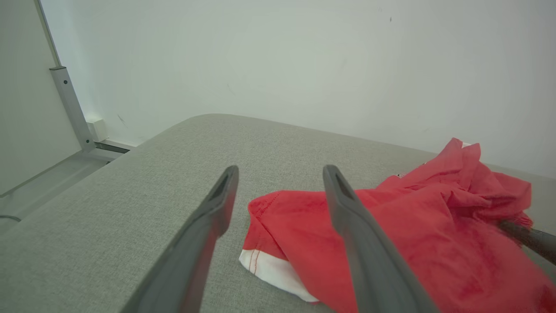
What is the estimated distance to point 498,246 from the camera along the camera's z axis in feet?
0.581

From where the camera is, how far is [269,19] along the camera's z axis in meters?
0.537

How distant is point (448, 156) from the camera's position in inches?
10.05

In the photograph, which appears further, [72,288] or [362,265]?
[72,288]

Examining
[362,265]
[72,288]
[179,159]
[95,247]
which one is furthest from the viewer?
[179,159]

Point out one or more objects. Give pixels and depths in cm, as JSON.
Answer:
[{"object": "garment", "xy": [391, 226], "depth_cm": 17.6}]

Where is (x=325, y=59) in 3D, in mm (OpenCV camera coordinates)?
(131, -281, 549)

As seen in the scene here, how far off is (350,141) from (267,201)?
0.275 meters

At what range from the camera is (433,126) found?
0.563 metres

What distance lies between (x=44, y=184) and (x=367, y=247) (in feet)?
3.336

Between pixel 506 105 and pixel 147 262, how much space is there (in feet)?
2.661

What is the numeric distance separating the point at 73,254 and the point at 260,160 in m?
0.243

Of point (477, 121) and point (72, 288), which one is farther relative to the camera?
point (477, 121)

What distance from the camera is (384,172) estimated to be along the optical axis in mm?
331

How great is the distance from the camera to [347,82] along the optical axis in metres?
0.563

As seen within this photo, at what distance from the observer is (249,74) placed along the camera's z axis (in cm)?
61.3

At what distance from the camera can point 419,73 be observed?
0.512 meters

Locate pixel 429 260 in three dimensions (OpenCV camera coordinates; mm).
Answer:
(118, 73, 155)
